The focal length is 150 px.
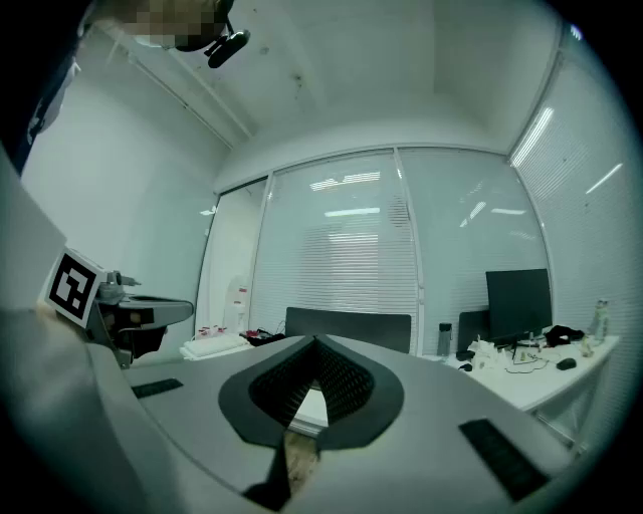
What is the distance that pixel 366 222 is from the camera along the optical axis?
1032 mm

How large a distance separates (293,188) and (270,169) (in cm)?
44.3

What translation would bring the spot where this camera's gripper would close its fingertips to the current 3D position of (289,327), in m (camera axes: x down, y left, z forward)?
(0.411, 0.188, 0.863)

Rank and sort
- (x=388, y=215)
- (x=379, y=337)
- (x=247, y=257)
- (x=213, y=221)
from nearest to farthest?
(x=379, y=337) → (x=388, y=215) → (x=247, y=257) → (x=213, y=221)

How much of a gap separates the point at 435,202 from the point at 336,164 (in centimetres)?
91.1

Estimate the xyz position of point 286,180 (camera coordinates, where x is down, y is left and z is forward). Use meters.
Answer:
(-0.800, 0.319, 1.406)

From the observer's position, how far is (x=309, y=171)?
134.3 centimetres

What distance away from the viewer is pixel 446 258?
2.576ft

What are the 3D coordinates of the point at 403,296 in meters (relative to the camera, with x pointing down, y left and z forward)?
(0.224, -0.510, 0.830)

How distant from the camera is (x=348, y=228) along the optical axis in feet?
3.49

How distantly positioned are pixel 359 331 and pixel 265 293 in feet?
2.41

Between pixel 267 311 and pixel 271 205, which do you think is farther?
pixel 271 205

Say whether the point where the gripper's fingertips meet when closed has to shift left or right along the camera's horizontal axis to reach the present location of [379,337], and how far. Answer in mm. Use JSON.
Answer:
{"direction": "right", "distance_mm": 357}

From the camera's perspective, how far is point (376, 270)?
92.6cm

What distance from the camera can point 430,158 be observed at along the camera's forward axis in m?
0.97

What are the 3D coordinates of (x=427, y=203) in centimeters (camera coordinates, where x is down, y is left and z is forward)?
(-40.0, -77.2, 90.4)

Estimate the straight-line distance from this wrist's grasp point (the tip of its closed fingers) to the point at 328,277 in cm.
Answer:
91.2

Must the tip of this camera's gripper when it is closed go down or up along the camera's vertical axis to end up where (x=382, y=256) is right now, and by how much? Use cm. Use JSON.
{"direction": "up", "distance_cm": 7.3}

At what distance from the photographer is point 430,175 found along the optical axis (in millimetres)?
937

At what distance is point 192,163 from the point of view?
4.707ft

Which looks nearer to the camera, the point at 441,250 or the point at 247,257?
the point at 441,250

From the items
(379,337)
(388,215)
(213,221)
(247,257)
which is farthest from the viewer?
(213,221)

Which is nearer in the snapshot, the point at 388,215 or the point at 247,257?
the point at 388,215

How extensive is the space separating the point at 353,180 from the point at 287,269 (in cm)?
90.5

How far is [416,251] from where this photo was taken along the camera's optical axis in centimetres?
86.1

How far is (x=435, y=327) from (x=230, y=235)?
6.390 feet

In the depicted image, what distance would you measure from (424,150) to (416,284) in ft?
3.88
